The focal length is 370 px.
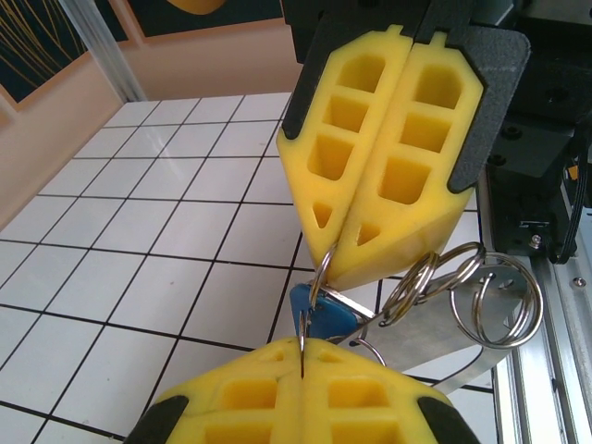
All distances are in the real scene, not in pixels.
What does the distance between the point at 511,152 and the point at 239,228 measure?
375 mm

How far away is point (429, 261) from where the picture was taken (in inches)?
3.90

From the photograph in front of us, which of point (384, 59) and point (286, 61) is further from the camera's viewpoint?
point (286, 61)

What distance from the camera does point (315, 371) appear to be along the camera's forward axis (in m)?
0.073

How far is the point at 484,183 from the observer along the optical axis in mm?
432

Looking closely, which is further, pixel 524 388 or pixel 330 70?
pixel 524 388

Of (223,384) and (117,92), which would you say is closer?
(223,384)

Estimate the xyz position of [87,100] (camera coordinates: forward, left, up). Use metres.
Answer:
(0.770, 0.440, 0.263)

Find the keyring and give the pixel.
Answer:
[421, 278]

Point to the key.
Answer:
[319,319]

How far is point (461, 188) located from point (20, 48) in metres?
0.819

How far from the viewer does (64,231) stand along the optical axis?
54.8 centimetres

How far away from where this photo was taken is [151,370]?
1.204 ft

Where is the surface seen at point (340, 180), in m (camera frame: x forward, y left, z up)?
(0.091, -0.012, 0.011)

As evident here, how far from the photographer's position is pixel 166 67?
79.4 cm

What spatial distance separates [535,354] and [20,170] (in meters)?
0.798

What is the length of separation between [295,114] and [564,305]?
0.347 m

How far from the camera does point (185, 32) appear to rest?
2.384ft

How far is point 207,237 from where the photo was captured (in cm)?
47.7
